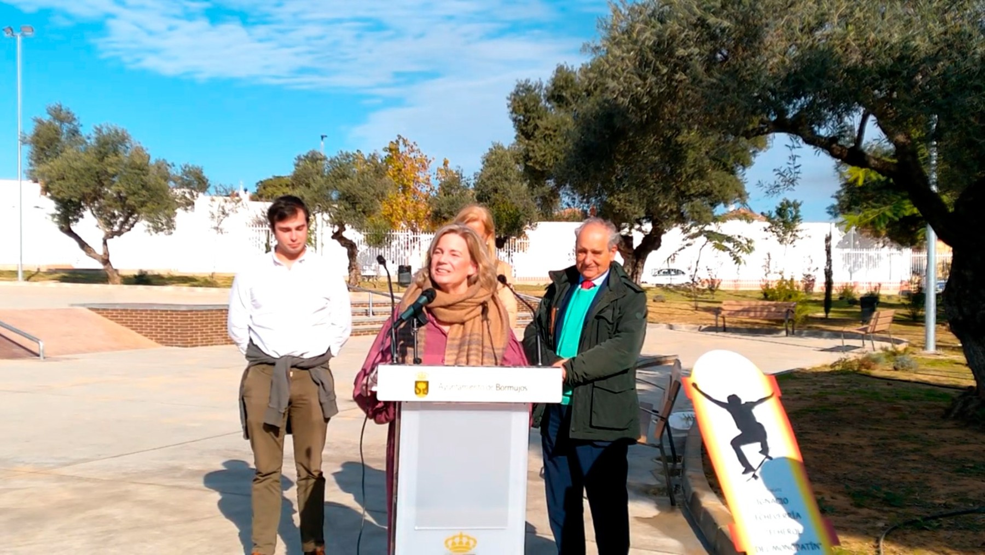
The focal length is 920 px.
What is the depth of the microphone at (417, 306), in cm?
350.8
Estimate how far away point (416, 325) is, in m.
3.578
